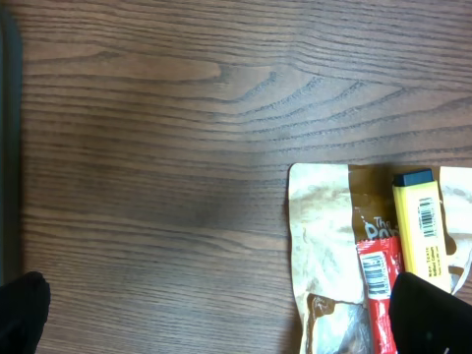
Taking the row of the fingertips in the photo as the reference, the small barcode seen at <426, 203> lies above it.
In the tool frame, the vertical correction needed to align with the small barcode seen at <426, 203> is 31 millimetres down.
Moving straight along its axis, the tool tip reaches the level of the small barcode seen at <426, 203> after 104 millimetres.
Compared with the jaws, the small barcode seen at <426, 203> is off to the right.
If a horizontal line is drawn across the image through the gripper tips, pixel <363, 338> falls below it.
